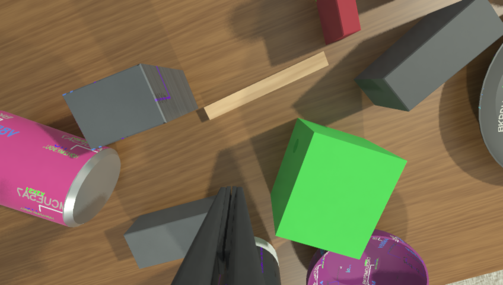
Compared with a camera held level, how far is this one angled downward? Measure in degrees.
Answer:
76
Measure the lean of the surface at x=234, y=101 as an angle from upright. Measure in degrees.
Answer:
90
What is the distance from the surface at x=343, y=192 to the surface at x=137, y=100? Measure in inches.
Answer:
6.1
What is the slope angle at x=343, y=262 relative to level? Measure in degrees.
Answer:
0
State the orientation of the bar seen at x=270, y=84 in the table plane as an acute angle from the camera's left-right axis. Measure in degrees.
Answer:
25
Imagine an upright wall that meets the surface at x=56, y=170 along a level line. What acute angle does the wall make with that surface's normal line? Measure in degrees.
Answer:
37
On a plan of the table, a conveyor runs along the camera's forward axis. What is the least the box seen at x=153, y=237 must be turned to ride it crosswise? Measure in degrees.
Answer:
17
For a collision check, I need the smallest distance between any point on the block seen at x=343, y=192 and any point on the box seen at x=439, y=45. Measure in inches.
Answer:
1.3
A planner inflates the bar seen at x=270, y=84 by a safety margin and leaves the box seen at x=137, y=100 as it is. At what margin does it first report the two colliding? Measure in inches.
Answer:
0.3
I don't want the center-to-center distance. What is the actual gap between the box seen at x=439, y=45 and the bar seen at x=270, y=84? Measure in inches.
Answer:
1.2
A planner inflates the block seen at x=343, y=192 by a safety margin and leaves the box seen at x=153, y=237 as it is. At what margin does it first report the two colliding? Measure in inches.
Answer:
2.1
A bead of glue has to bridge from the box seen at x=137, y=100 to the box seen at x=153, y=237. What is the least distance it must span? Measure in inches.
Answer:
3.5
